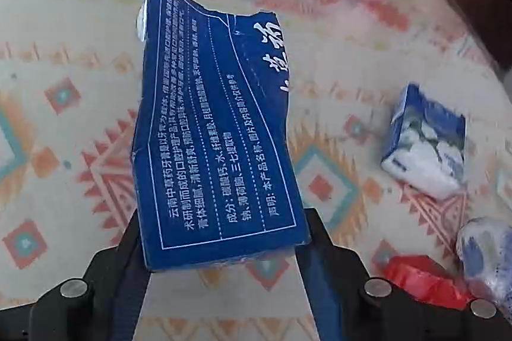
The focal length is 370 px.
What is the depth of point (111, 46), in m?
0.231
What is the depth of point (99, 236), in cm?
15.6
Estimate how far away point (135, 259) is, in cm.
9.0
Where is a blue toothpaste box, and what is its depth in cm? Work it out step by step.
Pixel: (211, 132)
Edge pixels: (134, 135), (286, 117)
Apparent size = sqrt((286 - 134)^2 + (135 - 117)^2) = 153 px
Actual size: about 4.8 cm
Distance = focal length * actual size / apparent size = 370 * 4.8 / 153 = 11.6 cm
